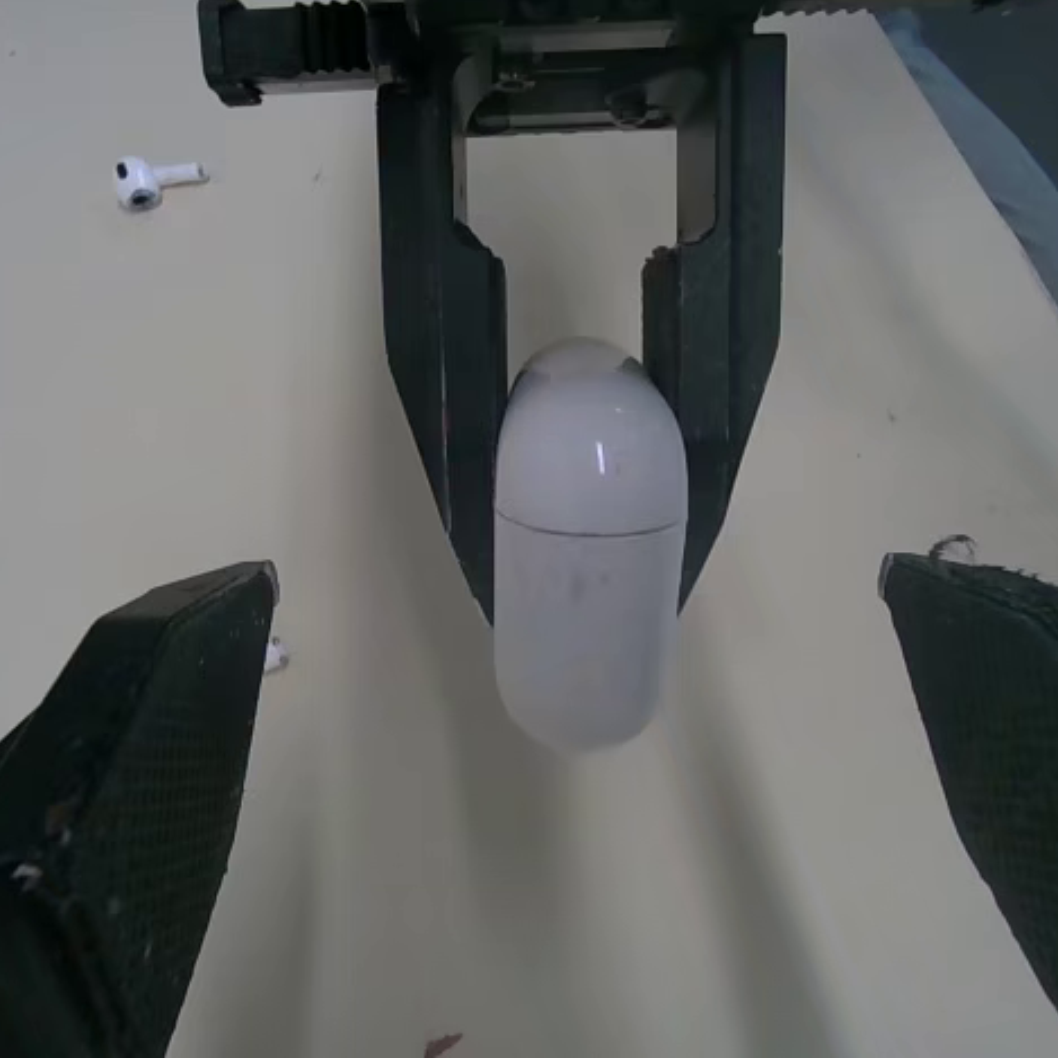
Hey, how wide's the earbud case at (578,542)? about 2.1 centimeters
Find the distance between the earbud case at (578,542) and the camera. about 9.2 centimeters
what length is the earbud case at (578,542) about 5.1 centimeters
